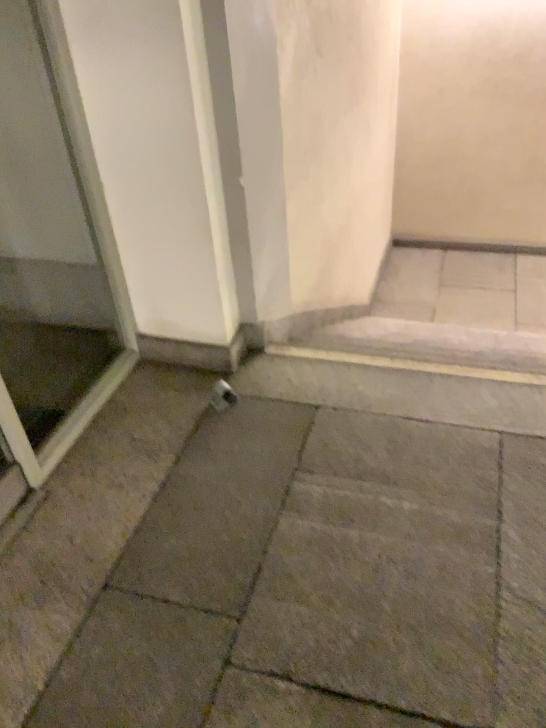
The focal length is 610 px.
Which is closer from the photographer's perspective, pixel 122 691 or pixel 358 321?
pixel 122 691

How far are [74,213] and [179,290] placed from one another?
0.50 m

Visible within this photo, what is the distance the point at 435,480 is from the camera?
1714mm

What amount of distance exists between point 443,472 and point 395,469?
14 centimetres

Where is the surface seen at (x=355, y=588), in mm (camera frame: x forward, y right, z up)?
(1456, 200, -555)

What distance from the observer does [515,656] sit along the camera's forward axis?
50.9 inches

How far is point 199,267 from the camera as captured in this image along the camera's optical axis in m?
1.96

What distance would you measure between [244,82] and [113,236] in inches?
25.0

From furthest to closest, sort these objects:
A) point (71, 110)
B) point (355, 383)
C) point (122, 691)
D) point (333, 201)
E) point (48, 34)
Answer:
1. point (333, 201)
2. point (355, 383)
3. point (71, 110)
4. point (48, 34)
5. point (122, 691)

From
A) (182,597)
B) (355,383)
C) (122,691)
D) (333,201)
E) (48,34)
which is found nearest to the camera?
(122,691)

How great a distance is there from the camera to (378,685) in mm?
1270

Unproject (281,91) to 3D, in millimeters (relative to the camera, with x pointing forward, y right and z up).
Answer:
(2301, 37, 1001)

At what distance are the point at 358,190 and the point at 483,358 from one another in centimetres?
205

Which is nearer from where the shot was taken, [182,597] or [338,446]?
[182,597]

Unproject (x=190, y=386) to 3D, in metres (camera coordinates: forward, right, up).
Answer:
(2.16, -0.29, -0.11)

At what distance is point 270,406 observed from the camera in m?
2.04

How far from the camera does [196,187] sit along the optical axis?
1798 mm

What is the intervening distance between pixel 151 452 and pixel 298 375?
0.58 metres

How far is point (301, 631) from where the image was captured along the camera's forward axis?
1379 mm

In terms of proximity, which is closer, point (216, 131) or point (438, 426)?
point (216, 131)

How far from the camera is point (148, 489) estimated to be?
5.83 feet

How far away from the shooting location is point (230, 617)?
142cm

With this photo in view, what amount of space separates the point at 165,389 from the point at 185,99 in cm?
96
